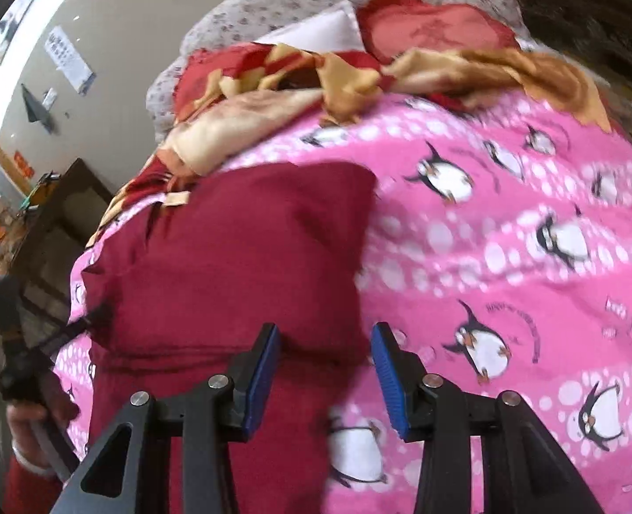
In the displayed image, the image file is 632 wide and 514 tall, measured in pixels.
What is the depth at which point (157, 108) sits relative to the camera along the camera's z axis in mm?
745

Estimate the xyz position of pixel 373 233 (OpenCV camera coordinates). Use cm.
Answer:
(4.2, -1.7, 19.8)

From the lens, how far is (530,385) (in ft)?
0.377

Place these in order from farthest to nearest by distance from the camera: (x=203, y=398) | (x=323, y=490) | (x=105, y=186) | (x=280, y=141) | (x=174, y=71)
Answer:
1. (x=105, y=186)
2. (x=174, y=71)
3. (x=280, y=141)
4. (x=323, y=490)
5. (x=203, y=398)

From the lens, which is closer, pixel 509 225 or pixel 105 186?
pixel 509 225

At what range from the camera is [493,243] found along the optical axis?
16.6 cm

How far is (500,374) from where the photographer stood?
0.435 feet

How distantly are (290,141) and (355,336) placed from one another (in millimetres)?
209

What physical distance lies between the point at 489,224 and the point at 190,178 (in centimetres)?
30.8

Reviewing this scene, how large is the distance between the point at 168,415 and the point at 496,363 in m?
0.179

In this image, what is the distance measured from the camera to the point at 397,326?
0.161 metres

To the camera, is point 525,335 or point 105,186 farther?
point 105,186

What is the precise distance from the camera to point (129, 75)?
87.3 centimetres

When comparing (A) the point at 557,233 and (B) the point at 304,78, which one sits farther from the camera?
(B) the point at 304,78

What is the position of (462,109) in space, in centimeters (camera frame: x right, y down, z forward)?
(19.9, -20.5, 29.3)

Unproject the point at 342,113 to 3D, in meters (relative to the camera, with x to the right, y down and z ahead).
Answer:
(0.025, -0.142, 0.242)

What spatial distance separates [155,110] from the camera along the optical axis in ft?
2.469

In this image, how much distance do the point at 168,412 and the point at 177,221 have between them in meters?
0.243

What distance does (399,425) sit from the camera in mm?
66

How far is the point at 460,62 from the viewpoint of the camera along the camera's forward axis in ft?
0.791

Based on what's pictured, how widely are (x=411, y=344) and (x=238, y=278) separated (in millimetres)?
122

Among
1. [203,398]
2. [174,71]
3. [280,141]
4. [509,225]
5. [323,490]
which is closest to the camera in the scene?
[203,398]

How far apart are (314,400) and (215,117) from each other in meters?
0.324
